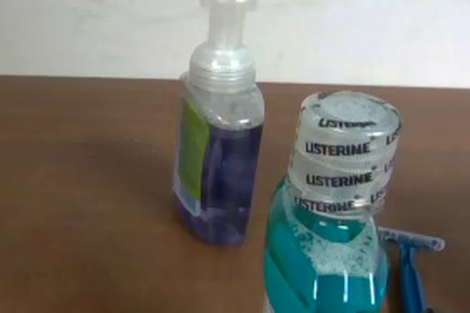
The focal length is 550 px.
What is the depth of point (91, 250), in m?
0.373
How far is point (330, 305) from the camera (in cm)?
17.2
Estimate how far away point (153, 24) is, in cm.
60.2
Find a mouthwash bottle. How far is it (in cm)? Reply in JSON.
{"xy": [325, 256], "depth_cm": 17.4}
